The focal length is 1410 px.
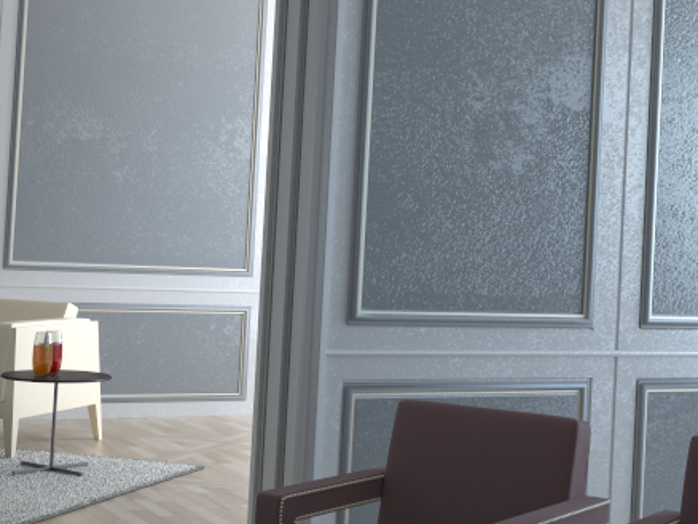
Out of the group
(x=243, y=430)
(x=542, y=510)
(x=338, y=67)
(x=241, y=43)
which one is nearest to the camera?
(x=542, y=510)

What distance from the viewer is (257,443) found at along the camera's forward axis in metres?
4.08

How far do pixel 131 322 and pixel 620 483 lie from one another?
12.1 feet

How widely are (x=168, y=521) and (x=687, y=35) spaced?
7.71ft

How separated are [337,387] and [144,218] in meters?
3.71

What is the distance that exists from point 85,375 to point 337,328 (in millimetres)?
2115

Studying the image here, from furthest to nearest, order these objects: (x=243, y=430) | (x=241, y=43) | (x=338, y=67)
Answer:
1. (x=241, y=43)
2. (x=243, y=430)
3. (x=338, y=67)

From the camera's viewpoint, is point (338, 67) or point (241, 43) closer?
point (338, 67)

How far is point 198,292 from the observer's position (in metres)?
7.58

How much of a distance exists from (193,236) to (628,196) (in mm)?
3648

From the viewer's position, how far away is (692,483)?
270 cm

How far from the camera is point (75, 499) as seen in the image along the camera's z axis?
514 centimetres

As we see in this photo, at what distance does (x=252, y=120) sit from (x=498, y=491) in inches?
194

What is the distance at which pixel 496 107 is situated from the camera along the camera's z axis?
161 inches

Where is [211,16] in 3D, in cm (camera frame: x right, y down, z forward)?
(-72, -130, 754)

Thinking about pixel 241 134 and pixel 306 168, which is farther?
pixel 241 134

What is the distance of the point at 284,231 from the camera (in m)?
4.00

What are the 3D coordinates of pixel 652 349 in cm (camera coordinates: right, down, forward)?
(95, 28, 437)

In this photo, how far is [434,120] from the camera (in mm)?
4007

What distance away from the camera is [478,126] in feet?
13.3

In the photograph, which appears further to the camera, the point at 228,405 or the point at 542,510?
the point at 228,405

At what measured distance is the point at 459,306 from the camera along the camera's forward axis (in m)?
4.06

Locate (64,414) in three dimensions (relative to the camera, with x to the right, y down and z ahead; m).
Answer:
(-1.41, 0.76, 7.30)
